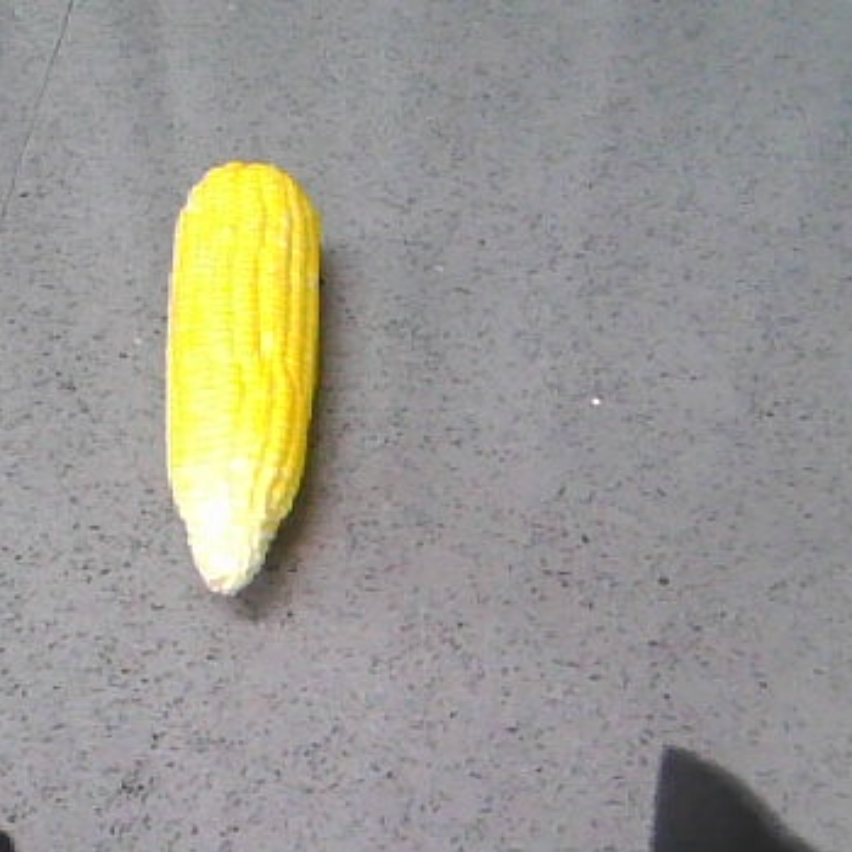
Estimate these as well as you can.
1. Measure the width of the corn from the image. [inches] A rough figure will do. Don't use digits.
two inches
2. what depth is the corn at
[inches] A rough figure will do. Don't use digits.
sixteen inches
